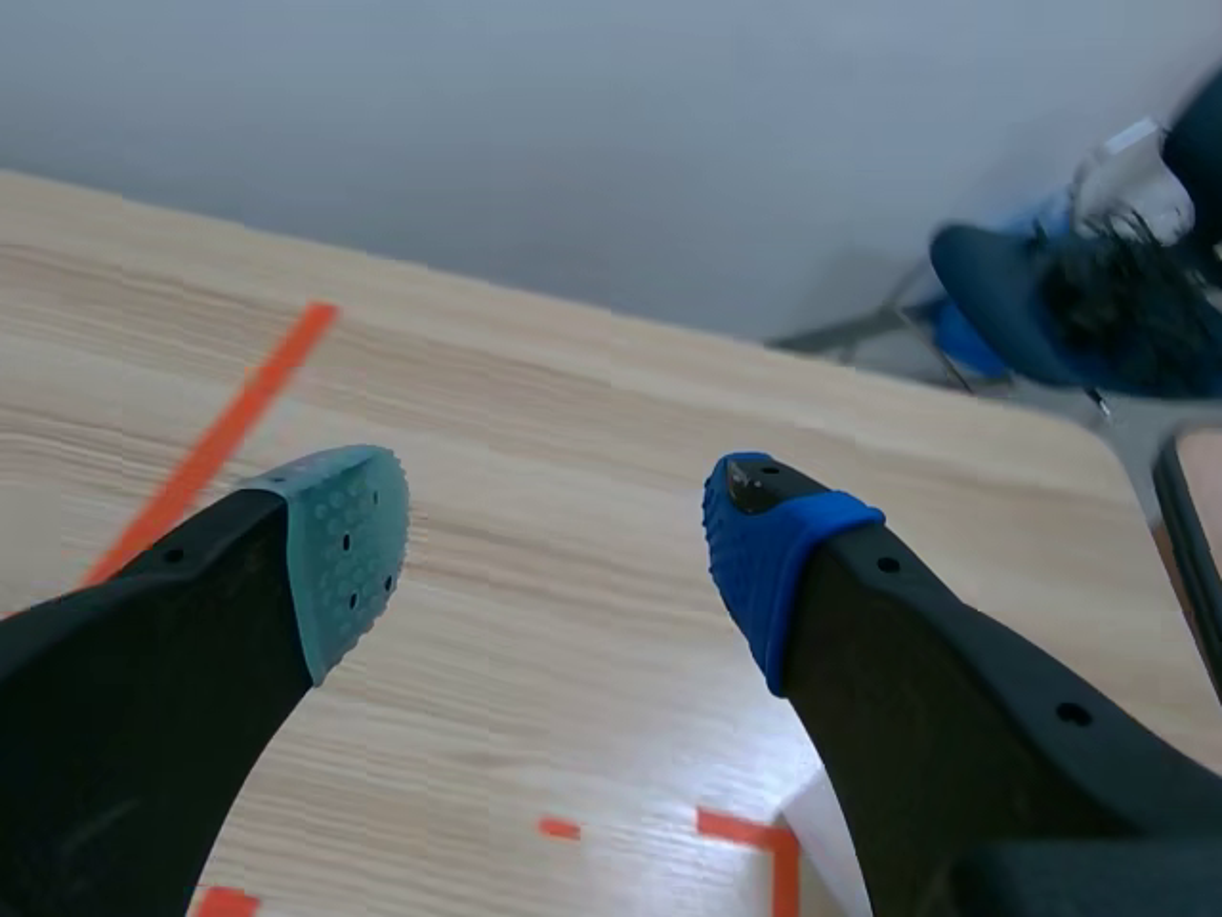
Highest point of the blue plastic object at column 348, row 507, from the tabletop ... 22.6cm
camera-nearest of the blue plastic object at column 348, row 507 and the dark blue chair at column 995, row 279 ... the blue plastic object
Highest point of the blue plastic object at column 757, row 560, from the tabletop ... 24.1cm
